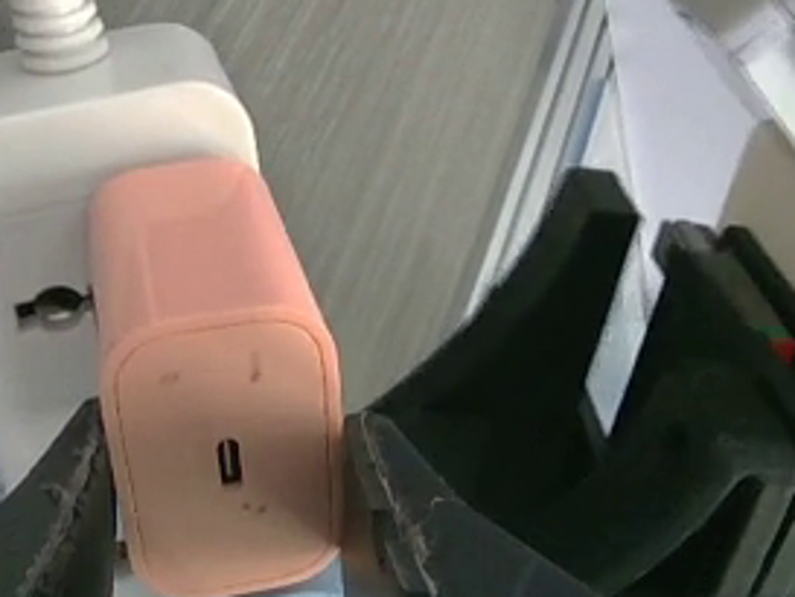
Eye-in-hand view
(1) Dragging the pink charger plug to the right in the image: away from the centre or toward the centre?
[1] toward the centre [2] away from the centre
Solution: 1
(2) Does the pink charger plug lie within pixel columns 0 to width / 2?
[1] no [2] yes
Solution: 2
